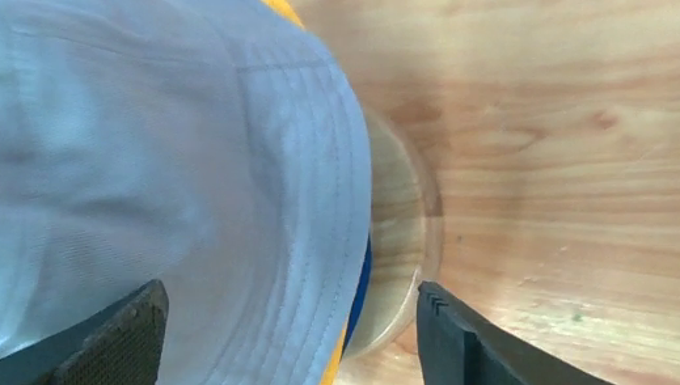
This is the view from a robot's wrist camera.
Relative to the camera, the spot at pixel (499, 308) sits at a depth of 27.9 centimetres.
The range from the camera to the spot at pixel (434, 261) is 29.1 centimetres.
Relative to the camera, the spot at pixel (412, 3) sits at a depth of 31.7 centimetres.
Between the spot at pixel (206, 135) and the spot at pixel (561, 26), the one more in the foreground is the spot at pixel (206, 135).
